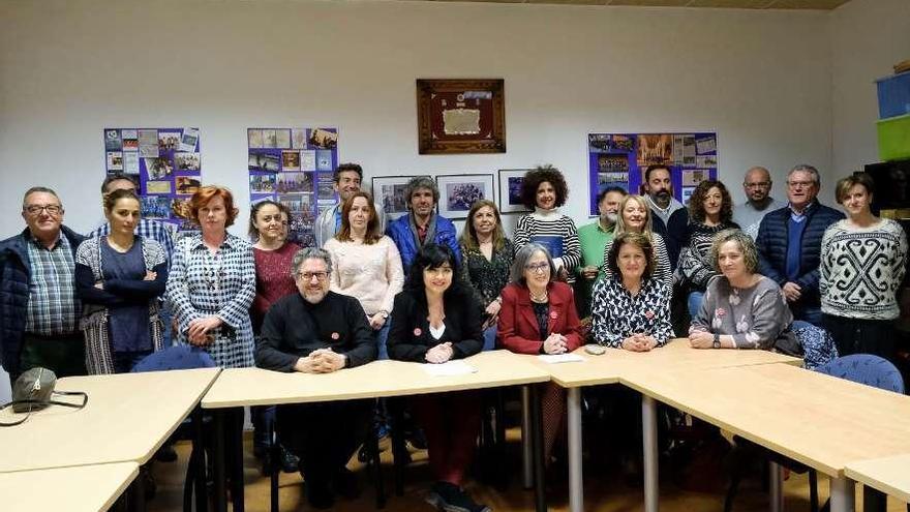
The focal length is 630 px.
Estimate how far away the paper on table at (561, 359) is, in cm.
300.0
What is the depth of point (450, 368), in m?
2.814
